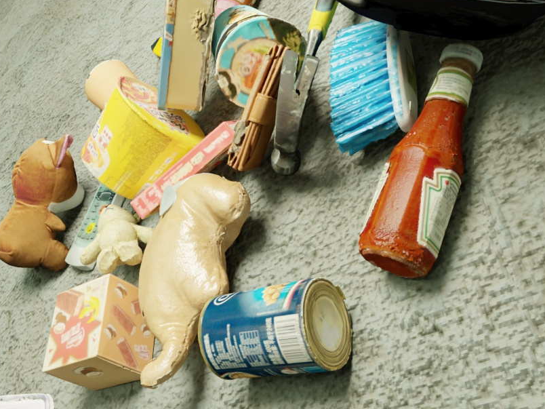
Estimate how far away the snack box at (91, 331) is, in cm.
69.2
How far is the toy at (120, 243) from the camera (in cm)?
74.9
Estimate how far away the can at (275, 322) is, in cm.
52.9
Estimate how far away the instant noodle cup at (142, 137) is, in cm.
79.7
